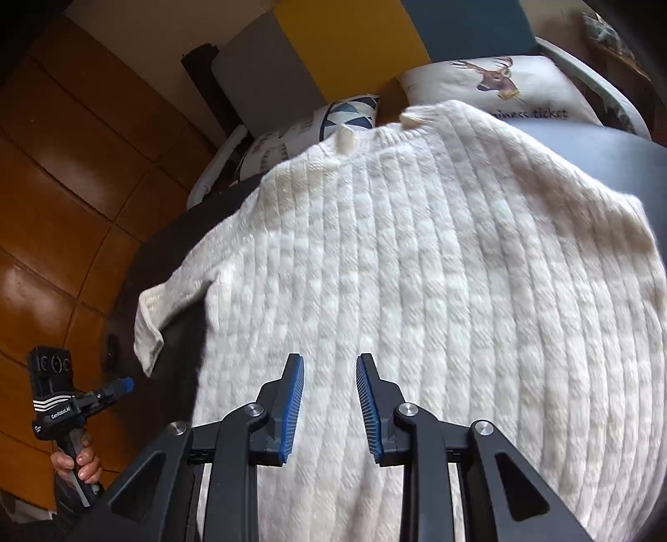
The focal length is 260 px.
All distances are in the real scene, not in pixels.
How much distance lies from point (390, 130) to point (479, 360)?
0.834ft

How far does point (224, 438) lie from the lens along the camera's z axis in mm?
60

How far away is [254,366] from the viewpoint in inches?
7.79

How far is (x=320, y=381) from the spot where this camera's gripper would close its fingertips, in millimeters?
46

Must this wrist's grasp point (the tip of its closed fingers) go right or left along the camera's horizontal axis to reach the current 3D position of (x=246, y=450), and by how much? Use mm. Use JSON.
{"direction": "left", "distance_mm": 24}

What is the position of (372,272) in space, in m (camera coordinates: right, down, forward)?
(0.032, -0.013, 0.184)

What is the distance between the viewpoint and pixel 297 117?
764mm

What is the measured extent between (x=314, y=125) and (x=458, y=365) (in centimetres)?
66.5

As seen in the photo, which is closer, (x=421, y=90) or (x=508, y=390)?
(x=508, y=390)

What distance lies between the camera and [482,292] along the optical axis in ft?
0.455

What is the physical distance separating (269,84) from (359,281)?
895 mm

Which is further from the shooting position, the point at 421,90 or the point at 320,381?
the point at 421,90

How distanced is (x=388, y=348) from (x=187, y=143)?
151.6 centimetres

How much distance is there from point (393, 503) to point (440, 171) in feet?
0.817

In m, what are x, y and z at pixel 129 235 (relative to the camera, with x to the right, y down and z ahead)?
(-0.921, -0.252, 0.902)

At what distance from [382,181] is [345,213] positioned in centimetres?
4.7

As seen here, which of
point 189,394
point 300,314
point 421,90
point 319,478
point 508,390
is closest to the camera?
point 508,390

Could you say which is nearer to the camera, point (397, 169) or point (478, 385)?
point (478, 385)

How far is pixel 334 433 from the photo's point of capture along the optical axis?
0.478ft

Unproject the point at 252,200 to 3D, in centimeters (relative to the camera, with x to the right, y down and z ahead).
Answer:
(-9.8, -11.5, 30.8)

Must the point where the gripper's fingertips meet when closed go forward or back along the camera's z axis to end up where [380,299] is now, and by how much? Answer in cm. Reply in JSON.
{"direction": "forward", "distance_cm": 4.4}

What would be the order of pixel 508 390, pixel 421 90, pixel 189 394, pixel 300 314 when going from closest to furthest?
pixel 508 390 → pixel 300 314 → pixel 189 394 → pixel 421 90

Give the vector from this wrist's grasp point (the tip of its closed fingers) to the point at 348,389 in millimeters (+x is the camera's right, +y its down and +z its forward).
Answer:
(12, 27, 26)

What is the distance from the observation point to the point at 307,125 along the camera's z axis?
1.952ft

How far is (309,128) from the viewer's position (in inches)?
22.96

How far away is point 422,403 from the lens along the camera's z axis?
0.129 m

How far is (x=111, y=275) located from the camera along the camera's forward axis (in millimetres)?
839
